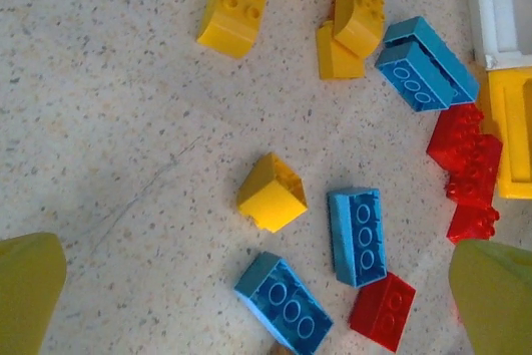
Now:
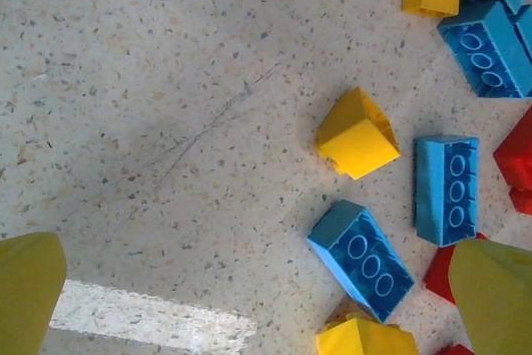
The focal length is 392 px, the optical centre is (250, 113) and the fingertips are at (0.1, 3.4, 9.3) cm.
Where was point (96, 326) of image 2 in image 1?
out of view
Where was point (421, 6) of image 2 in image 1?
[333, 75]
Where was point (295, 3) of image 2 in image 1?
[212, 85]
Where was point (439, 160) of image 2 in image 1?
[346, 211]
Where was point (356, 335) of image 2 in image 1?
out of view
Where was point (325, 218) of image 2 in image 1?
[249, 269]
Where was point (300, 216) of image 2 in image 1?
[227, 269]
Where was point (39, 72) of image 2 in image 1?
out of view
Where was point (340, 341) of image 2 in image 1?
out of view
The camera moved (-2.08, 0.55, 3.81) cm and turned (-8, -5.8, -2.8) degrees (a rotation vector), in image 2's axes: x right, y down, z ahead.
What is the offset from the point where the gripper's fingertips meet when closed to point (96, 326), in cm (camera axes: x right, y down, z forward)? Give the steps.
Match in image 1: out of view, so can't triangulate
Depth by eye ≈ 17.4 cm
Right of the camera ≈ -6.9 cm
Down from the camera ≈ 9.6 cm
Offset = (right, down, depth) - fingertips = (-6.9, 9.6, 17.4) - (0.1, 3.4, 9.3) = (-7.0, 6.2, 8.1) cm
If I closed now, would that point be between the fingertips? no
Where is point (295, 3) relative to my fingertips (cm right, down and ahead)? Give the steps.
Match in image 1: (212, 85)
Lens distortion: small
Corrected for the turn = (212, 85) rotated by (8, 5.8, 2.8) degrees = (254, 28)
Parallax in x = 254 - 295 = -41 px
Pixels from centre = 254 - 250 = 4 px
Depth = (focal length * move right - pixels from centre * move ahead) / parallax = (392 * (-2.08) - 4 * 3.81) / (-41) = (-815.36 - 15.24) / (-41) = -830.6 / (-41) = 20.3 cm
Right of the camera = (x - centre x) * depth / focal length = (295 - 250) * 20.3 / 392 = 2.3 cm
Down from the camera = (y - centre y) * depth / focal length = (3 - 113) * 20.3 / 392 = -5.7 cm
Offset = (right, down, depth) - fingertips = (2.3, -5.7, 20.3) - (0.1, 3.4, 9.3) = (2.2, -9.1, 11.0) cm
If I closed now, would that point be between the fingertips? no
